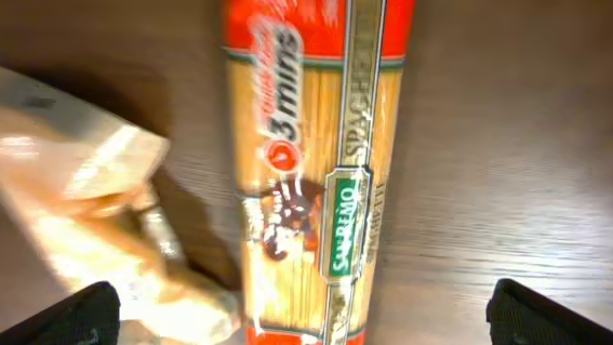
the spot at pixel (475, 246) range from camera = 231 mm
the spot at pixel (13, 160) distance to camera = 199 mm
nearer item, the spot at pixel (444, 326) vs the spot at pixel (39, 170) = the spot at pixel (39, 170)
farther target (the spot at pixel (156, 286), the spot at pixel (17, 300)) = the spot at pixel (17, 300)
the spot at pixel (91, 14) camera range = 202 mm
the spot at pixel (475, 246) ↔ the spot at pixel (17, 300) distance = 384 mm
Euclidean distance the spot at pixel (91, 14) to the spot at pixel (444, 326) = 314 mm
